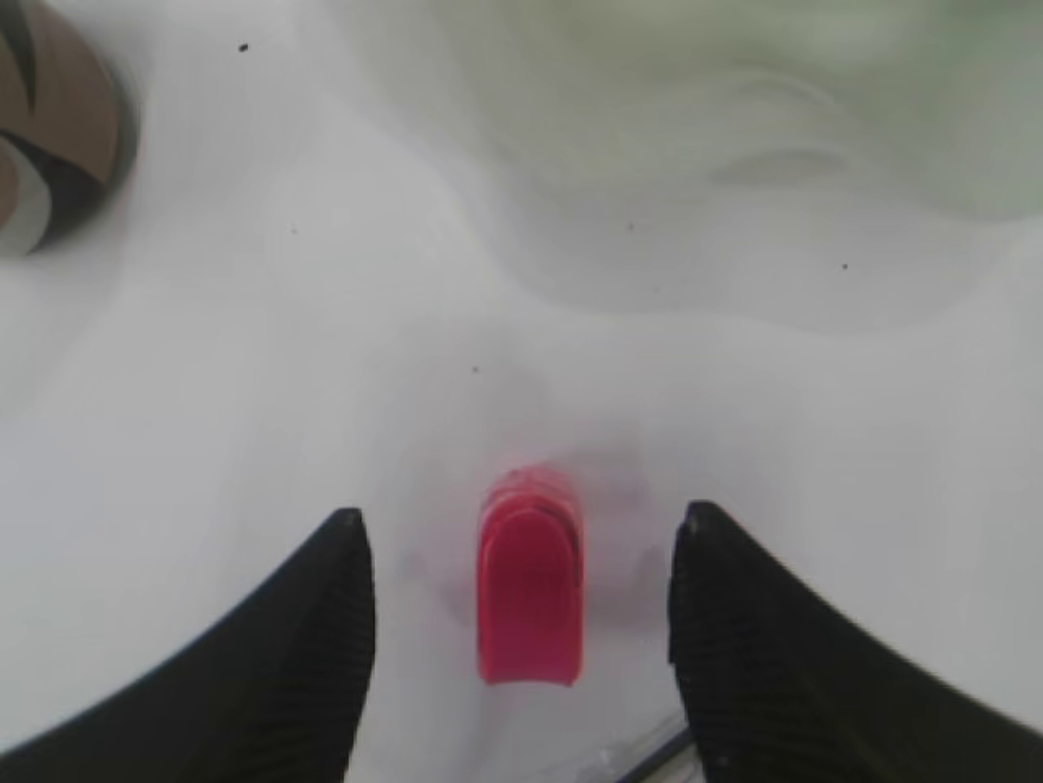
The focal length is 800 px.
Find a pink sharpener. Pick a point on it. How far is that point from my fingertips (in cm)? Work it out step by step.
Where the fingertips would meet: at (516, 527), depth ≈ 12.1 cm
Pink sharpener: at (532, 594), depth ≈ 14.0 cm
Ahead = object depth - fingertip depth = 14.0 - 12.1 = 1.9 cm
Right of the fingertips ≈ 0.2 cm
Down from the fingertips ≈ 1.6 cm
Total distance = √(ahead² + right² + down²) = √(1.9² + 0.2² + 1.6²) = 2.5 cm
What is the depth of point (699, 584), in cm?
10.3
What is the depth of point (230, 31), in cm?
17.9
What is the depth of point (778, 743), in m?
0.078
